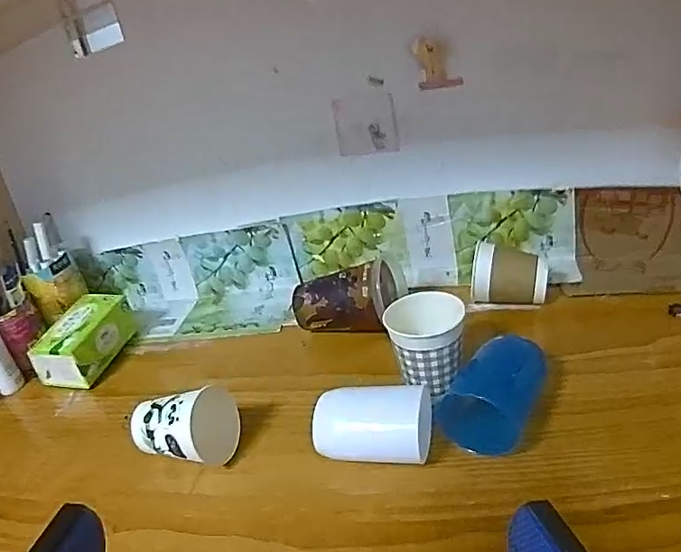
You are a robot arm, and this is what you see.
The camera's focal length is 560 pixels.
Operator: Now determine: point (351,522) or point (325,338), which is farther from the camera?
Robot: Point (325,338) is more distant.
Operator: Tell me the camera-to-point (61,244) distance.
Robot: It's 0.720 meters away.
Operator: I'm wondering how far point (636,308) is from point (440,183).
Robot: approx 0.259 meters
